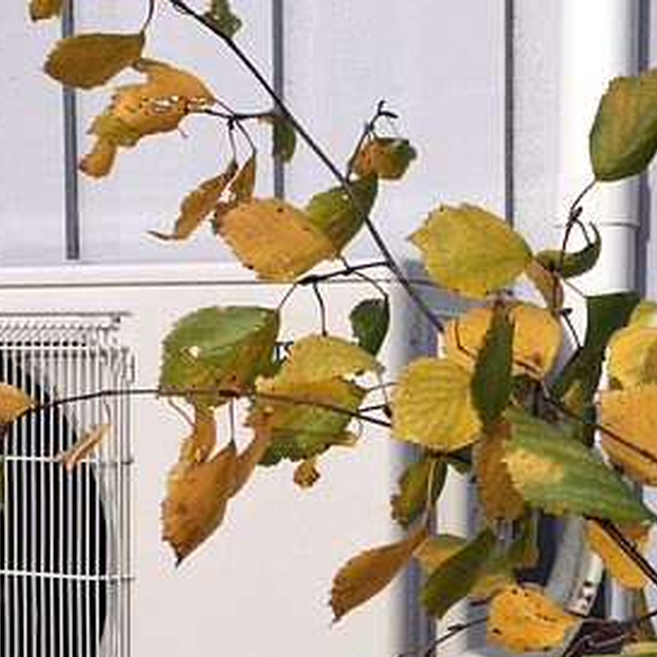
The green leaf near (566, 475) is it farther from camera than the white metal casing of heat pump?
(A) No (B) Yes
A
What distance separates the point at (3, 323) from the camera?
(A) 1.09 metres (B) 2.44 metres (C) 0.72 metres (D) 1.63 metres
B
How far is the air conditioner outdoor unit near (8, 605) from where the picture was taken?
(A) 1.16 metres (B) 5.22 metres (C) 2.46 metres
C
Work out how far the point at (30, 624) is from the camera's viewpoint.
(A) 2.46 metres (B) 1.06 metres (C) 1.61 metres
A
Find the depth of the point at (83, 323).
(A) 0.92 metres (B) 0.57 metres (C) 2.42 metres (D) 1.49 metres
C
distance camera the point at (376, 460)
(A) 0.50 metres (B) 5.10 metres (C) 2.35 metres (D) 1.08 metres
C
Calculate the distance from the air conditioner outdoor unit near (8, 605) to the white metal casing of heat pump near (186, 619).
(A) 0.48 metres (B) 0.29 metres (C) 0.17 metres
C
